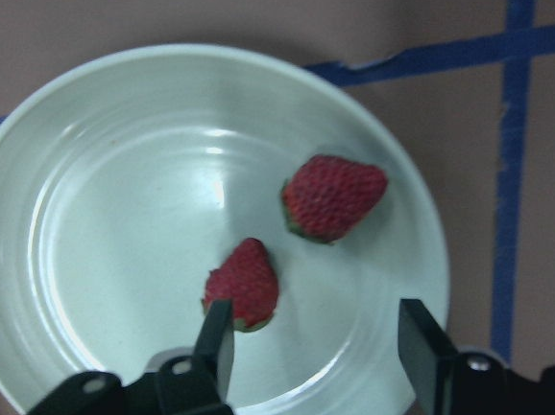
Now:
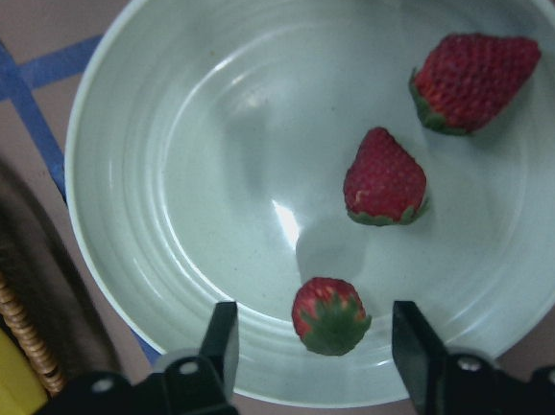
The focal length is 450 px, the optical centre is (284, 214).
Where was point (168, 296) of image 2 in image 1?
[48, 363]
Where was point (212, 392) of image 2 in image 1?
on the gripper
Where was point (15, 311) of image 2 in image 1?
out of view
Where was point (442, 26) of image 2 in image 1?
[313, 145]
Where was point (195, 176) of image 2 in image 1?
[88, 249]
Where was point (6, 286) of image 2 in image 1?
out of view
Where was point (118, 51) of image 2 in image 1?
[20, 132]
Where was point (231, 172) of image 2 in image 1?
[123, 249]
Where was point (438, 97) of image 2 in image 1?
[296, 209]
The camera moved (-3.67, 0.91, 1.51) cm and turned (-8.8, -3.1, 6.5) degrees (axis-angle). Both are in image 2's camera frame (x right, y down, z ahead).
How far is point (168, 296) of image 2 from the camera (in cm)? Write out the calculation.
Same point in image 1: (48, 363)
Lens distortion: small
Without the rotation = (48, 363) rotated by (8.8, 3.1, -6.5) degrees = (100, 309)
Disparity in x = 100 - 168 = -68 px
Pixels from centre = 100 - 284 = -184 px
Depth = (focal length · move right - pixels from centre · move ahead) / disparity = (450 · (-3.67) - (-184) · 1.51) / (-68) = (-1651.5 - (-277.84)) / (-68) = -1373.66 / (-68) = 20.2 cm
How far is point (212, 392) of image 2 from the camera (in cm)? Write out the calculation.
Same point in image 1: it moves with the camera, so can't triangulate
Depth ≈ 9.8 cm
